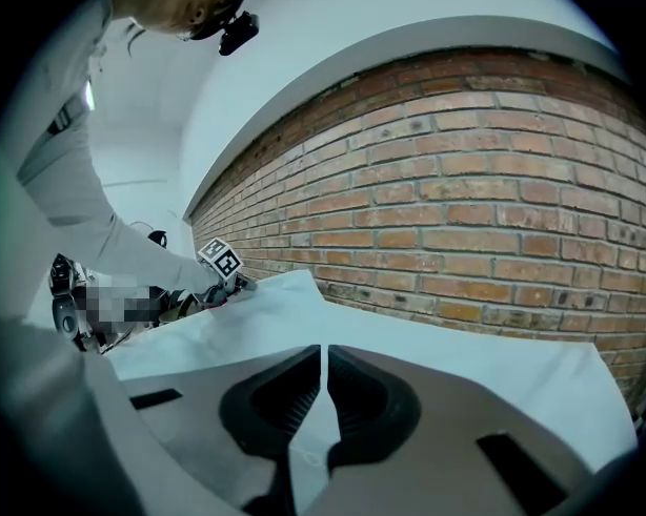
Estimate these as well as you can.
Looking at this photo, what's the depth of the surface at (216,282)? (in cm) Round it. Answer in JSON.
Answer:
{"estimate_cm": 34}
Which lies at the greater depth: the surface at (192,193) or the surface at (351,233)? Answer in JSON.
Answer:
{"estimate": "surface at (192,193)"}
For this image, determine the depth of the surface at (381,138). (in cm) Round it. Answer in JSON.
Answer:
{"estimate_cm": 36}
